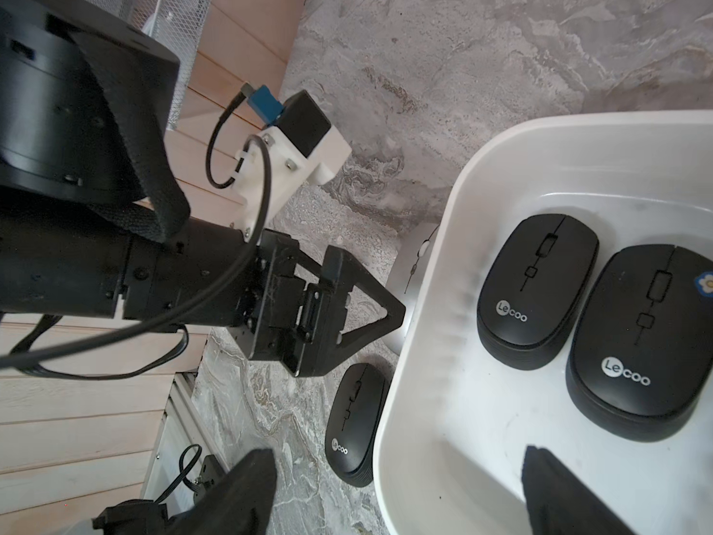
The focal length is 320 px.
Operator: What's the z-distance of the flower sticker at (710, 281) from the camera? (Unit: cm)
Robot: 15.5 cm
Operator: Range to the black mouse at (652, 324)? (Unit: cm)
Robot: 16.2 cm
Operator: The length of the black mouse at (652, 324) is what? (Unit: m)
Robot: 0.097 m
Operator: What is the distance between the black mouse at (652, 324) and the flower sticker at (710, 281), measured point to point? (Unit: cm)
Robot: 3.1 cm
